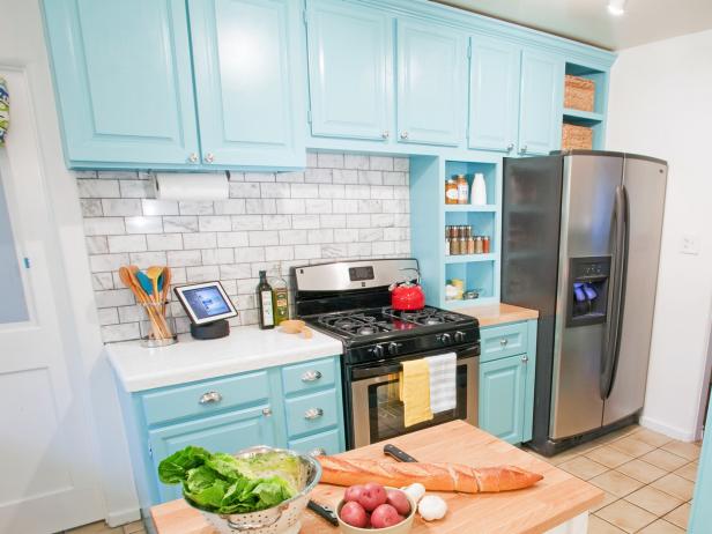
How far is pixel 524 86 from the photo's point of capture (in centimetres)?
251

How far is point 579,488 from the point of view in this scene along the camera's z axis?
0.91 metres

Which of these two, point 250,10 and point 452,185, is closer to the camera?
point 250,10

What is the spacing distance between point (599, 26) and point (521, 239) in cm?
136

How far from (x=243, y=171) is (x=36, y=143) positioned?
0.90 m

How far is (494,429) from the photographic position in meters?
2.39

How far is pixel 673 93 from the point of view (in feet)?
8.51

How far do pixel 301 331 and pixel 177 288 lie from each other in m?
0.61

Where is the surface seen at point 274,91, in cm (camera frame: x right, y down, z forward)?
(-37, -79, 183)

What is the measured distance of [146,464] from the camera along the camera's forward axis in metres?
1.56

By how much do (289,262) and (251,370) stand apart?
81 centimetres

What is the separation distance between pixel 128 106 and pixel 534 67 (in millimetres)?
2317

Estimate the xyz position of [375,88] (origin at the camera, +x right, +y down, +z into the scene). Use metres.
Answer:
(0.10, -0.92, 2.07)

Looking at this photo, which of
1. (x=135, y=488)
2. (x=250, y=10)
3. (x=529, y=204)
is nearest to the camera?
(x=250, y=10)

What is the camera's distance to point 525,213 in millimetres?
2506

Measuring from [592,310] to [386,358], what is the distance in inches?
57.1

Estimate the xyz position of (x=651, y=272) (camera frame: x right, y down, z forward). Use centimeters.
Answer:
(195, 3, 266)

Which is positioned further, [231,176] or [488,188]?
[488,188]

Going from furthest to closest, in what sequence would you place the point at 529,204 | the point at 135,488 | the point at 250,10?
the point at 529,204 → the point at 135,488 → the point at 250,10

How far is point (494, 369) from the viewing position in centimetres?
234

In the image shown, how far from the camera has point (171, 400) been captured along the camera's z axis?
1.52 m

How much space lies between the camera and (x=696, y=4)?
2131mm
